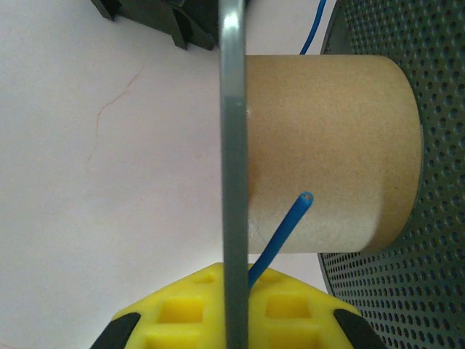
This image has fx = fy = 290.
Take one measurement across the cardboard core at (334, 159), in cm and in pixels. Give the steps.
Physical size: about 7.5 cm
Opposite edges: (334, 55), (334, 251)
Size in the image = 251 - 55 = 196 px
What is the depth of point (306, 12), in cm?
31.5
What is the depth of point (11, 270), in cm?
29.4
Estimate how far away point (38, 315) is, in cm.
28.9
